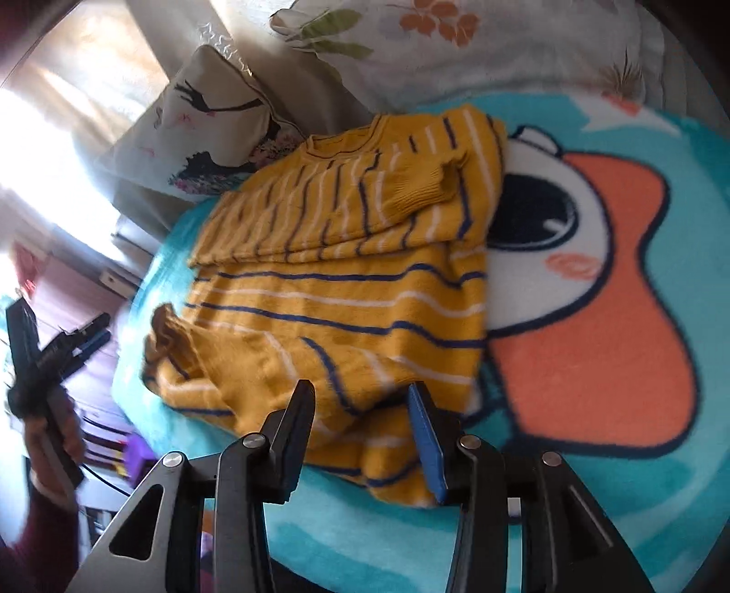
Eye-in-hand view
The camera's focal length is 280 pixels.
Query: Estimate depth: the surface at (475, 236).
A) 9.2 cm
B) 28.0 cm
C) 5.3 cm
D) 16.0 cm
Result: D
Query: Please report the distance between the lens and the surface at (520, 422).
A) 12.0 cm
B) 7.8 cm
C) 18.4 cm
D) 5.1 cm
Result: A
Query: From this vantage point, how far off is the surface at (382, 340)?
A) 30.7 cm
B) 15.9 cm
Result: B
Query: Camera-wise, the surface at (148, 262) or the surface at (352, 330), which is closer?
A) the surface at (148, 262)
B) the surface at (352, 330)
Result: B
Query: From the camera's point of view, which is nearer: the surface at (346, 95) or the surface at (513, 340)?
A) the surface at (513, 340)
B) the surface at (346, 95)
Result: A
